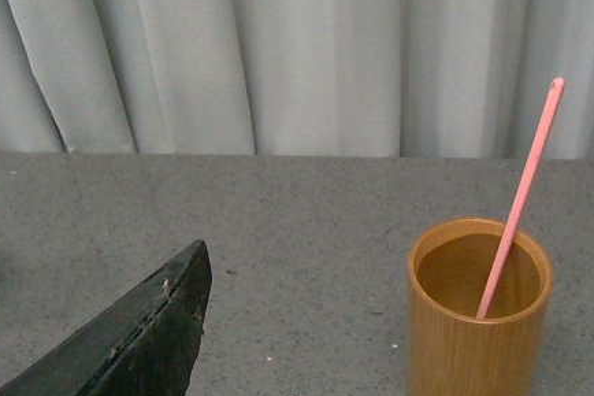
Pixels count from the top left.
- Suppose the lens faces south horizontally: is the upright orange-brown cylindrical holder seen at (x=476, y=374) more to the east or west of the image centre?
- west
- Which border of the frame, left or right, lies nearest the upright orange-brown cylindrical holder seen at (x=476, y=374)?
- right
